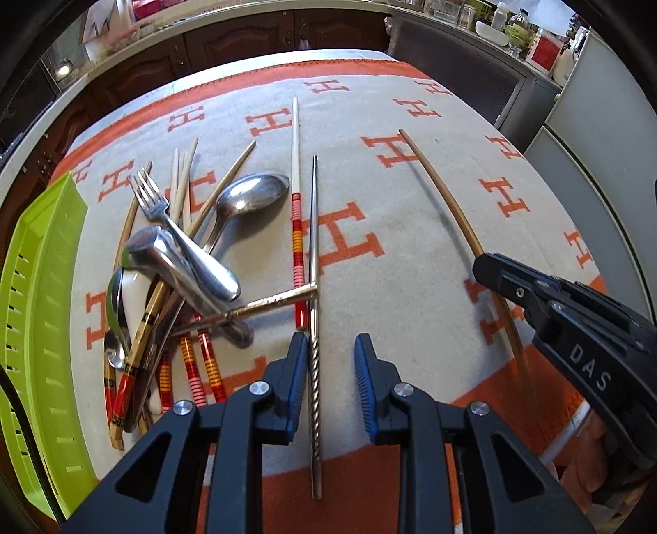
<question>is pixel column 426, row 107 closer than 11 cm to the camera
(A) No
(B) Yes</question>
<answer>(A)</answer>
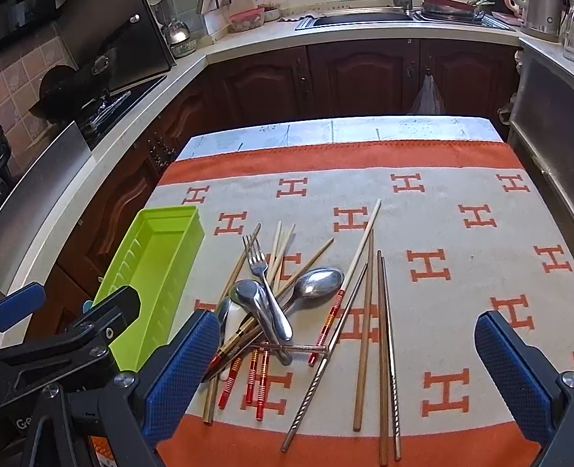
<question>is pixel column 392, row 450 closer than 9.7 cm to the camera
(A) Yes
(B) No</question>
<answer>(B)</answer>
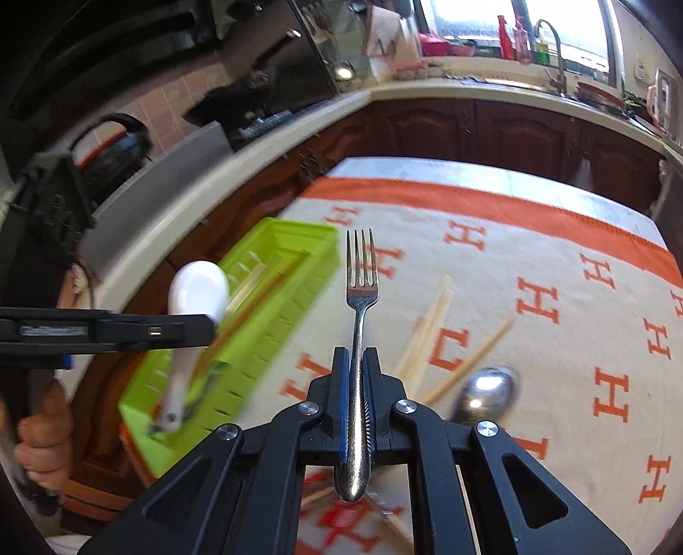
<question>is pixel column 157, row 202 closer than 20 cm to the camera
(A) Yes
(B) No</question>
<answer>(B)</answer>
